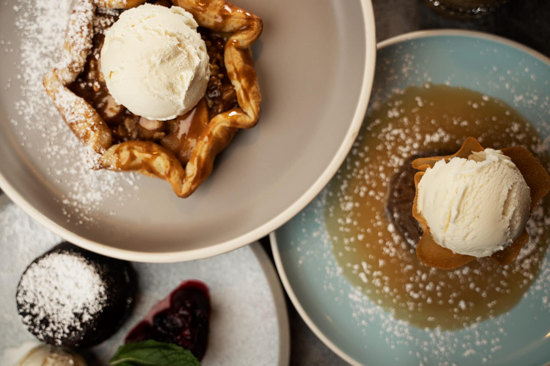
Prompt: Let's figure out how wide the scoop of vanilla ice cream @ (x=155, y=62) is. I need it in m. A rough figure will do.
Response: about 0.06 m

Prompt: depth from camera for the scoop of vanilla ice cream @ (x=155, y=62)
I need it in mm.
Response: about 246 mm

